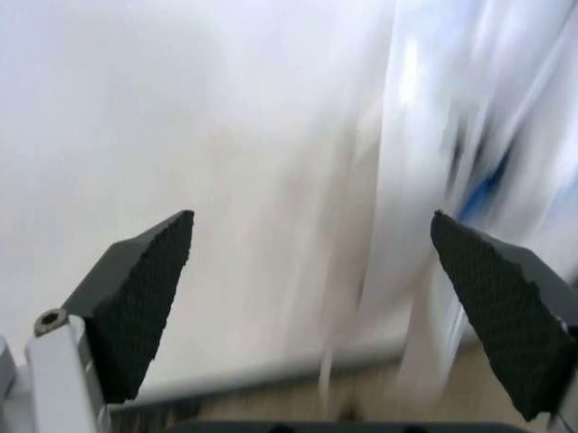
[INFO] depth of the surface at (220, 83): 8 inches
[INFO] which farther the surface at (321, 164) vs the surface at (378, 354): The surface at (378, 354)
[INFO] camera depth of the surface at (223, 380): 19 inches
[INFO] the surface at (321, 164) / the surface at (378, 354) distance: 16 inches
[INFO] shallower of the surface at (453, 34) and the surface at (444, 358): The surface at (453, 34)
[INFO] lens-to-surface at (105, 23) distance: 7 inches
